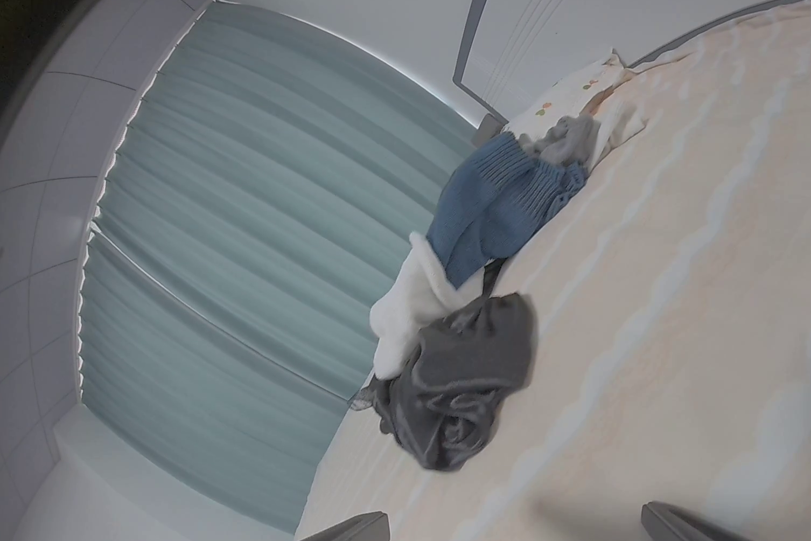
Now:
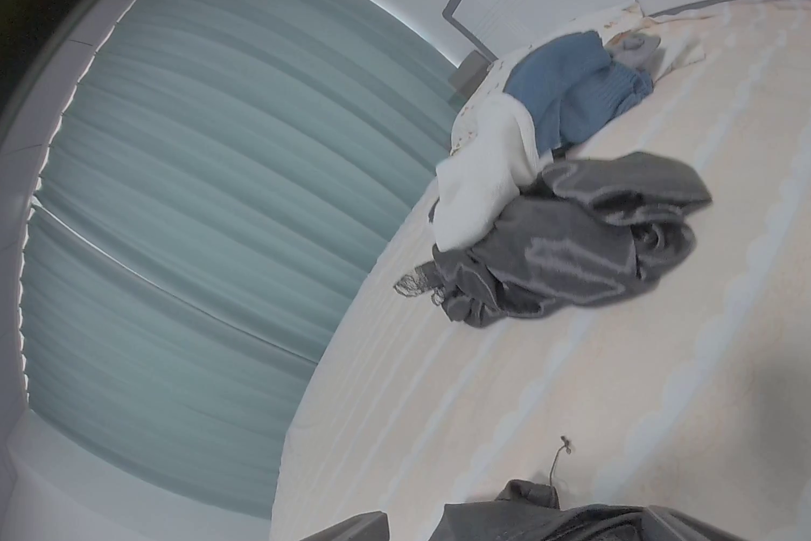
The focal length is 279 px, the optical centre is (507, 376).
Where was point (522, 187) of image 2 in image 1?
[428, 329]
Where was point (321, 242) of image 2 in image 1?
[357, 295]
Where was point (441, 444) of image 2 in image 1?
hidden
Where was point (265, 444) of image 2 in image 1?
[298, 468]
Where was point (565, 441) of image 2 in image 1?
out of view
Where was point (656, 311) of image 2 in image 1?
[451, 492]
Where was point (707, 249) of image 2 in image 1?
[497, 443]
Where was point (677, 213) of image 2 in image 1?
[481, 404]
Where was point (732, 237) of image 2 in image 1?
[517, 438]
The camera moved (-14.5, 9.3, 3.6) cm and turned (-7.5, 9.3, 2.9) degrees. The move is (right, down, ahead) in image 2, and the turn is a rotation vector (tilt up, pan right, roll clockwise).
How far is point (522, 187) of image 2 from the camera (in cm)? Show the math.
Same point in image 1: (428, 329)
Lens distortion: too large to triangulate
Depth by eye ≈ 22.6 cm
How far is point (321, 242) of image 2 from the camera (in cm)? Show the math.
Same point in image 1: (357, 295)
Lens distortion: too large to triangulate
Depth by eye ≈ 112.8 cm
